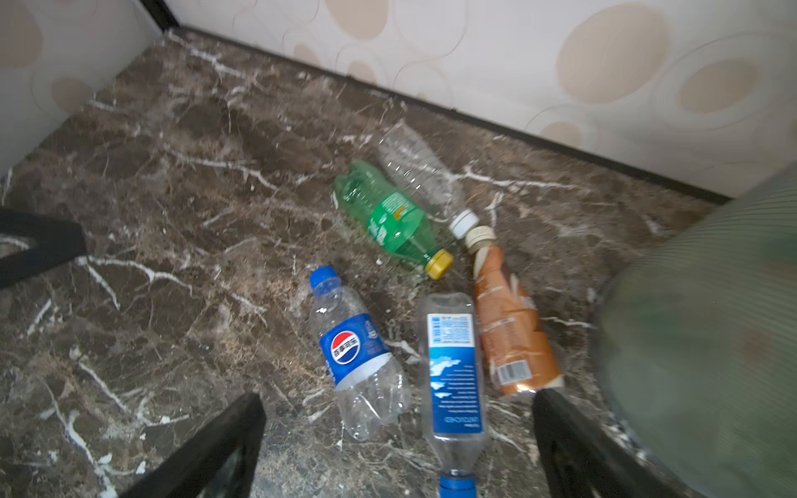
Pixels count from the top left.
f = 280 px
**If this photo were flipped upside down, would the blue cap at column 325, row 274 appear above the blue-capped bottle at column 372, row 384?**
No

**Would moving the gripper right in the camera's view bring it closer to the blue cap at column 325, row 274?**
No

